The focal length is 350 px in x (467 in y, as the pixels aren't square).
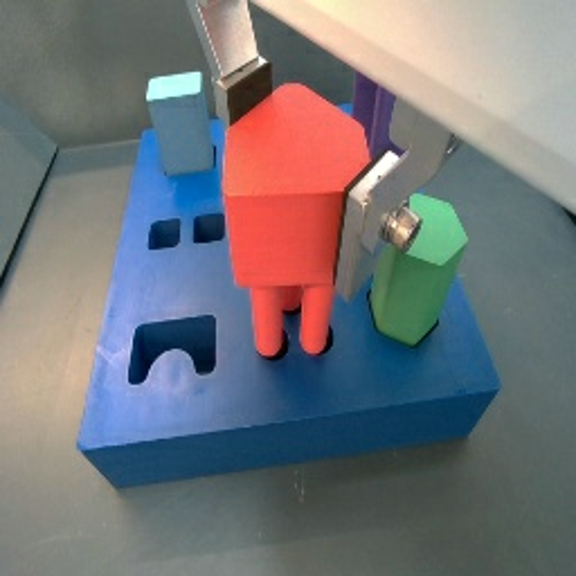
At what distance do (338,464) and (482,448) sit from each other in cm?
9.2

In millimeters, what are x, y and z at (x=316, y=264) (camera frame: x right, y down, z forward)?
(14, -7, 144)

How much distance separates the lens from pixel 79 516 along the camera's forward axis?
0.212 metres

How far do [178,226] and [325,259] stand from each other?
16.3 cm

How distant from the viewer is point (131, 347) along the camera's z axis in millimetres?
210

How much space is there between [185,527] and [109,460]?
0.178 feet

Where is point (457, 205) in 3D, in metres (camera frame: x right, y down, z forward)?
(0.168, -0.059, 0.332)

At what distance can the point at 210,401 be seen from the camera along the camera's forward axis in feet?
0.628

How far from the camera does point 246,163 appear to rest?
130 mm

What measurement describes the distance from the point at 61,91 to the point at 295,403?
37.4 cm

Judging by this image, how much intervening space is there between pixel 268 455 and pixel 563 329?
232 millimetres

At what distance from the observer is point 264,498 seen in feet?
0.700

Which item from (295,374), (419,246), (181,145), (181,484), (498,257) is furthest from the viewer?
(498,257)

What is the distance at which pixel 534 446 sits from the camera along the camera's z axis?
0.726 ft

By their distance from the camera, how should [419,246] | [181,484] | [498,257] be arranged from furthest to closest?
[498,257] > [181,484] > [419,246]

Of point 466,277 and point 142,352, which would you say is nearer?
point 142,352

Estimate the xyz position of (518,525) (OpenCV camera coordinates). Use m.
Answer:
(0.136, 0.103, 0.200)

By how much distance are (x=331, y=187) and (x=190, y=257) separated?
148 mm

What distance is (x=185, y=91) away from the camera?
0.843 ft

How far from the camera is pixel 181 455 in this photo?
0.197 m

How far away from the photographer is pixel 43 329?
11.06 inches

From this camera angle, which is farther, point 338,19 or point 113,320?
point 113,320

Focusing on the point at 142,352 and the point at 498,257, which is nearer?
the point at 142,352
